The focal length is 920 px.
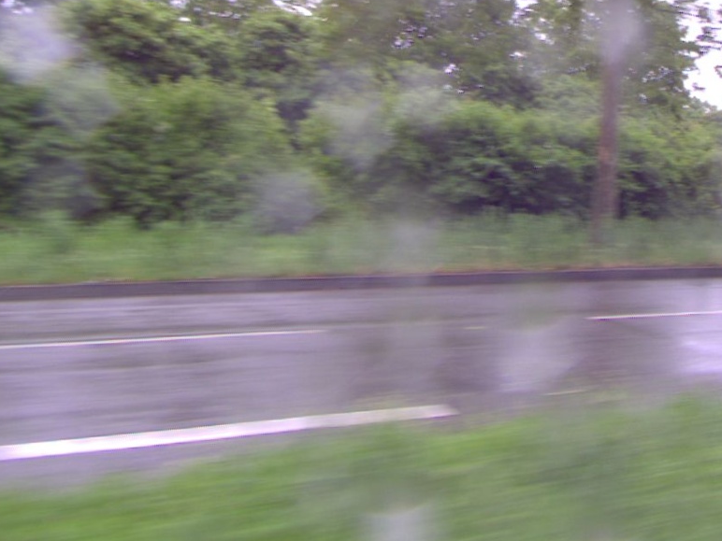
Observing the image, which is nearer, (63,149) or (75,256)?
(75,256)

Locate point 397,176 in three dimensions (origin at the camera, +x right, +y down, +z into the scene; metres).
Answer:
(0.95, -2.31, 23.56)

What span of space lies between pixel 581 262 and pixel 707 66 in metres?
9.46

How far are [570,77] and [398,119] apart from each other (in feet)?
62.0

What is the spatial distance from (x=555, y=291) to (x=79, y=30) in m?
19.3

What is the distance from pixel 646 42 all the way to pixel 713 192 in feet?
25.9

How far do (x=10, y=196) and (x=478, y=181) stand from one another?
10.4m

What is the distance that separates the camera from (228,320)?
40.6 feet

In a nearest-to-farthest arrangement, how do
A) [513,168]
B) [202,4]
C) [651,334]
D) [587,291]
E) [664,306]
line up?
[651,334] → [664,306] → [587,291] → [513,168] → [202,4]

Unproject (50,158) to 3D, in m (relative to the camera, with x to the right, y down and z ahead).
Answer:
(-6.27, -2.24, 19.82)

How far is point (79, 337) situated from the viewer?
1181 cm

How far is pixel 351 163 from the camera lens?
2442cm

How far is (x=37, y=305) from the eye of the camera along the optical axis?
10.9m

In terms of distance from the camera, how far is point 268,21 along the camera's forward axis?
3002 cm

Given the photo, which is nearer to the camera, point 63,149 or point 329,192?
point 63,149

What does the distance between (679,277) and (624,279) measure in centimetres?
92

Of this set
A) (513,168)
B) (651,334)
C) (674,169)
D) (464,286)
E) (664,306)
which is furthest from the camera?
(674,169)

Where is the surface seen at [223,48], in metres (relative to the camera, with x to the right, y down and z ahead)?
(-4.10, -6.53, 28.44)

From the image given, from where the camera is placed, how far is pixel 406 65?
32664 mm

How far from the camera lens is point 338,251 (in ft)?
41.1

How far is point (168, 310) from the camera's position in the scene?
1190cm

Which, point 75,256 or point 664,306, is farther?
point 75,256

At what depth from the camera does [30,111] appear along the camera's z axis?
19.7 metres
